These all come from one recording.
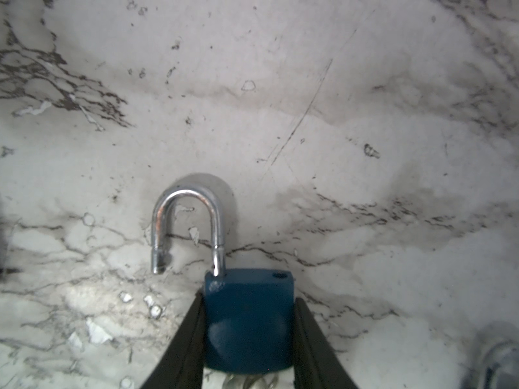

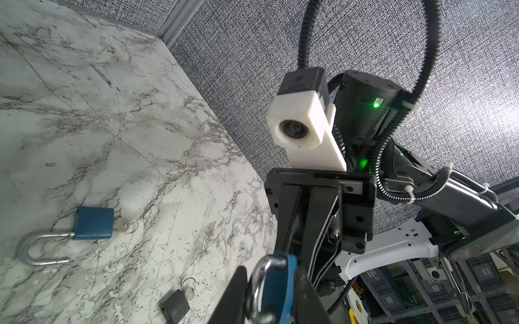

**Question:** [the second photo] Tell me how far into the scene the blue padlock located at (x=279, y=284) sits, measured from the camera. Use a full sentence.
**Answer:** The blue padlock located at (x=279, y=284) sits 108 millimetres from the camera.

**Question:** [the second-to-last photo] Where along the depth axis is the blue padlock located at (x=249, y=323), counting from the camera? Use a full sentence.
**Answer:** The blue padlock located at (x=249, y=323) sits 87 millimetres from the camera.

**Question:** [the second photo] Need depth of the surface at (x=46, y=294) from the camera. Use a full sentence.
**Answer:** In camera coordinates, the surface at (x=46, y=294) has a depth of 193 millimetres.

